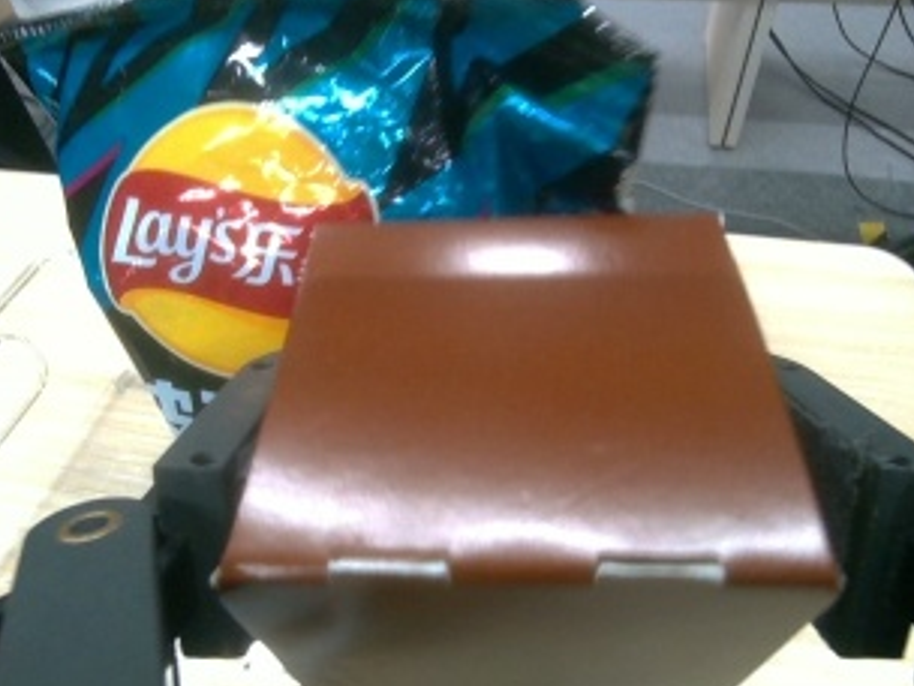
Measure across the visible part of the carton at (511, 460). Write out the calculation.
Real size ~ 4.8 cm
Opposite edges: (251, 460), (804, 460)
Size in pixels = 804 - 251 = 553 px
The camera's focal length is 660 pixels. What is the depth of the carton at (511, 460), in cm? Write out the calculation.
Distance from the camera = focal length * real size / size in pixels = 660 * 4.8 / 553 = 5.7 cm
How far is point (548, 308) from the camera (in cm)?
6.7
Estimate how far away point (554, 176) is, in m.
0.10
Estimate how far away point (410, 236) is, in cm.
7.5
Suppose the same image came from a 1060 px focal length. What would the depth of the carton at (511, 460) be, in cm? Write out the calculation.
Distance from the camera = focal length * real size / size in pixels = 1060 * 4.8 / 553 = 9.2 cm
